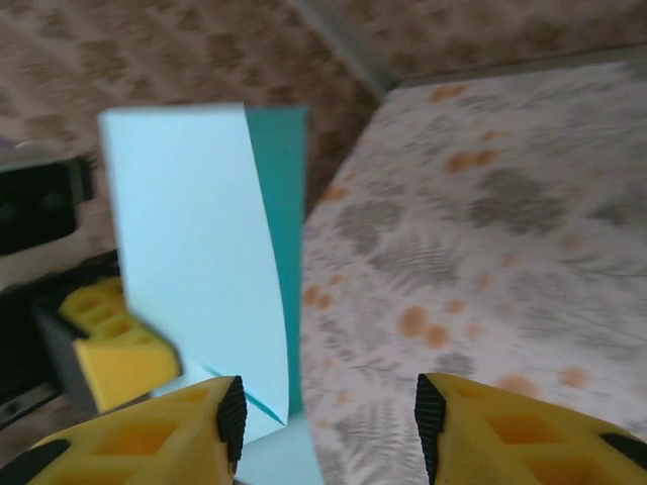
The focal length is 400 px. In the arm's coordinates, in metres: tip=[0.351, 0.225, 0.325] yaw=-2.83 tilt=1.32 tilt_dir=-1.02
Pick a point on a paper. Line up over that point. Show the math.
Paper: at (202, 263)
Going straight down, the gripper lands: below the image
Offset right in the image ≈ -0.035 m
Offset up in the image ≈ 0.048 m
Image right, in the arm's axes = (cos(yaw), sin(yaw)) = (cos(-2.83), sin(-2.83)) = (-0.952, -0.307)
Image up, in the arm's axes = (-sin(yaw), cos(yaw)) = (0.307, -0.952)
Move = offset right × image right + offset up × image up = -0.035 × (-0.952, -0.307) + 0.048 × (0.307, -0.952) = (0.048, -0.035) m
Target = tip + move = (0.351, 0.225) + (0.048, -0.035) = (0.399, 0.190) m
Distance to move = √(0.048² + (-0.035)²) = 0.059 m
Lined up before moving (within 0.02 m)? 0.059 ≥ 0.02, so no
